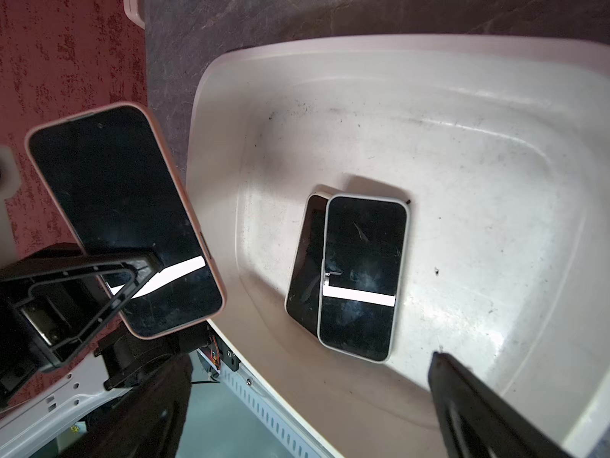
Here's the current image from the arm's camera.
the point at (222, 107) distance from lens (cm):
29
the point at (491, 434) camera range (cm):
7
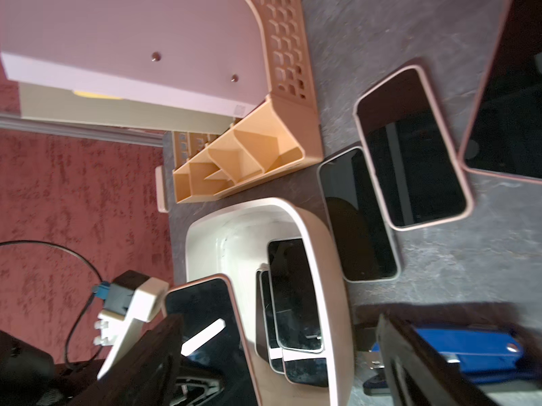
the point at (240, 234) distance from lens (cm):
48
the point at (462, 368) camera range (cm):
19
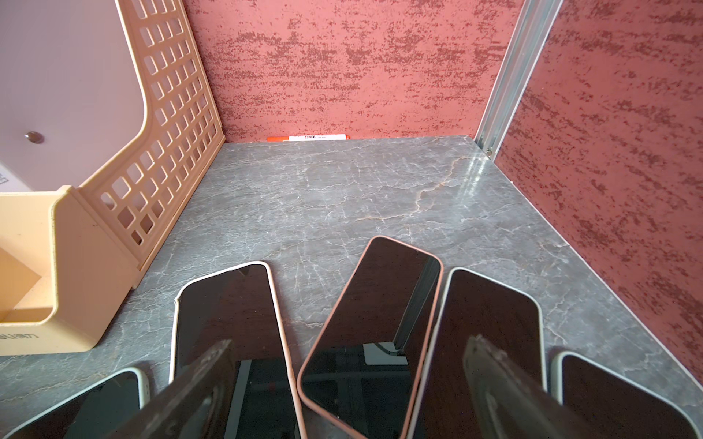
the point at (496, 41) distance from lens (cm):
38
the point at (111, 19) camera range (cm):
23
